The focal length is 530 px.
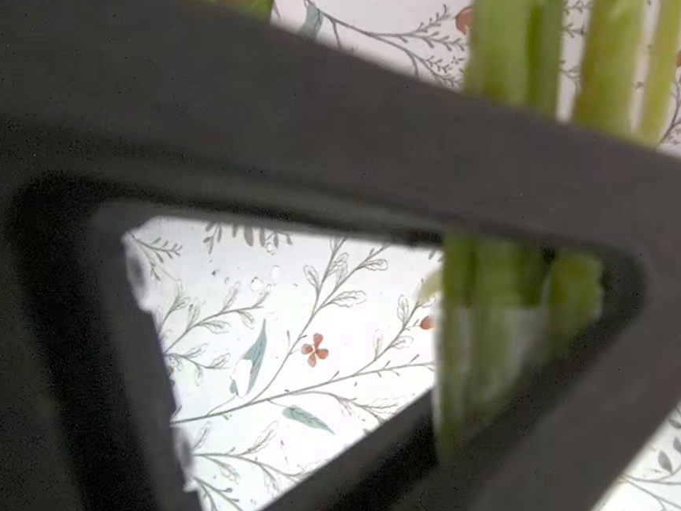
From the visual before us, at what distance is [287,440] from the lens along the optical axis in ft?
0.843

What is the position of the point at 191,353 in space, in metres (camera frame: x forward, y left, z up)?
(0.303, 0.070, -0.047)

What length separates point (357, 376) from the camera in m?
0.246

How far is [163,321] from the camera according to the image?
31.9 centimetres

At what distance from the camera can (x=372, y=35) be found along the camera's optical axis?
297 millimetres

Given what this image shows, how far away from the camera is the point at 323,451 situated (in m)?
0.245

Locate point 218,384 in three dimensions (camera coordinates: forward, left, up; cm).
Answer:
(28.7, 5.4, -5.9)

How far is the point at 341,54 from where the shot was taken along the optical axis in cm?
3.8

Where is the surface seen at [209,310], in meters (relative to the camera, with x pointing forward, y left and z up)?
(0.304, 0.061, -0.027)

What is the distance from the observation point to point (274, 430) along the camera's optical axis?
262mm

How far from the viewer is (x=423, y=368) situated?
22.9 cm

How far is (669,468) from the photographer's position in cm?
16.4
